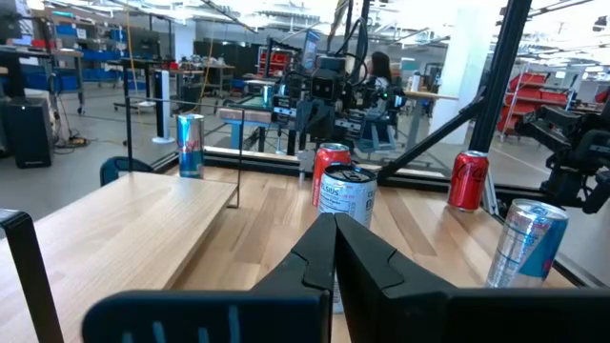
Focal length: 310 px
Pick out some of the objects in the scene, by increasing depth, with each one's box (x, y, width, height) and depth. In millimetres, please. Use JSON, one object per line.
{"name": "white Celsius can", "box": [318, 165, 58, 64], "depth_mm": 307}
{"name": "Red Bull can", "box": [486, 199, 83, 89], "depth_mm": 322}
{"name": "red Coca-Cola can", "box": [448, 151, 41, 61], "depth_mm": 636}
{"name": "Red Bull can", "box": [176, 114, 28, 65], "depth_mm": 650}
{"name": "black computer tower", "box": [2, 98, 51, 71], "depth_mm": 2957}
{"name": "blue storage bin", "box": [24, 73, 53, 18], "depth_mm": 3534}
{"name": "blue storage bin", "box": [56, 25, 20, 11], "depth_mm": 4089}
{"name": "blue storage bin", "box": [82, 50, 27, 11], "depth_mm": 4304}
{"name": "blue storage bin", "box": [111, 30, 16, 13], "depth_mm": 4327}
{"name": "red storage bin", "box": [510, 72, 36, 19], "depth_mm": 4507}
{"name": "red storage bin", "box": [541, 91, 26, 13], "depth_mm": 4524}
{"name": "blue storage bin", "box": [102, 71, 17, 9], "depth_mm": 4782}

